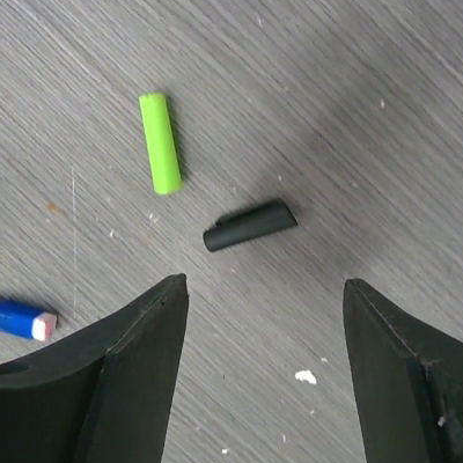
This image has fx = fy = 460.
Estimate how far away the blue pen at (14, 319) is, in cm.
23.0
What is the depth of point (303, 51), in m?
0.187
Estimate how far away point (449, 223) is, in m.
0.196
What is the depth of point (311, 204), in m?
0.202
